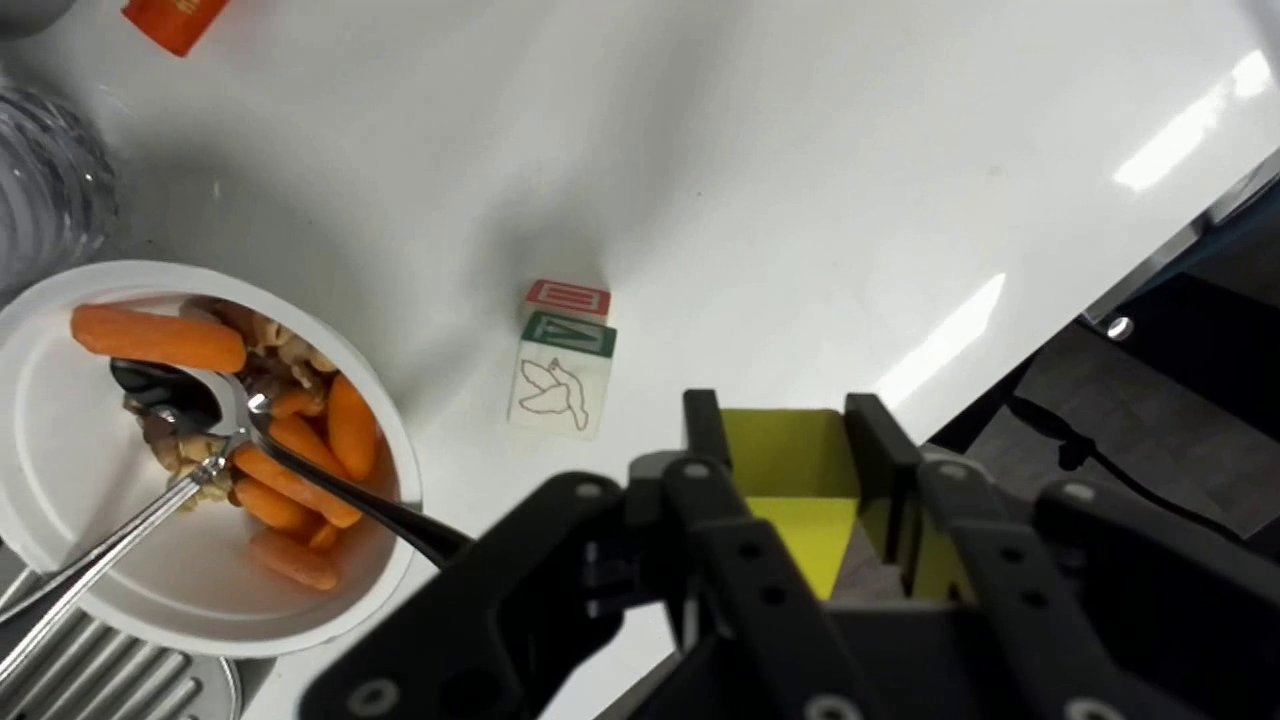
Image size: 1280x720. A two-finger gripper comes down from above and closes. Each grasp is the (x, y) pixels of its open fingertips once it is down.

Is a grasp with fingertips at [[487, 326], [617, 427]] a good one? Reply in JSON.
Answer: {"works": true}

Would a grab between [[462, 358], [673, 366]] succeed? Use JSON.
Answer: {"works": true}

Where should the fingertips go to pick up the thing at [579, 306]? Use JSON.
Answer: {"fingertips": [[494, 344], [642, 361]]}

